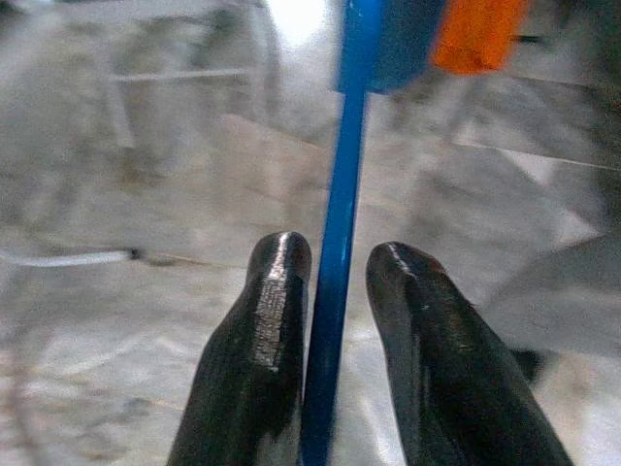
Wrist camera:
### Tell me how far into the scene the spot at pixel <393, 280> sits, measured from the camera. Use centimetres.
I'd estimate 8.1 centimetres.

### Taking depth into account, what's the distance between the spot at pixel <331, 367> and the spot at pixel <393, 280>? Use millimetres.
I get 25 millimetres.

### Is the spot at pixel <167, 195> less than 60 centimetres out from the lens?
no

